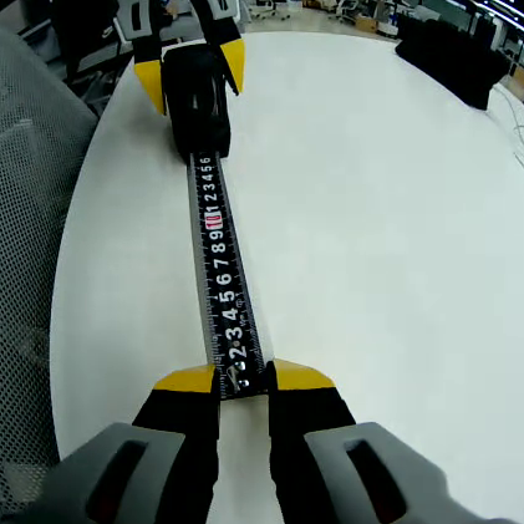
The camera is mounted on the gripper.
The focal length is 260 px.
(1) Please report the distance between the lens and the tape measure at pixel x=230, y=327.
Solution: About 5 inches from the camera.
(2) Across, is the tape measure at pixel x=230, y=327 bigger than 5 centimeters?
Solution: Nope
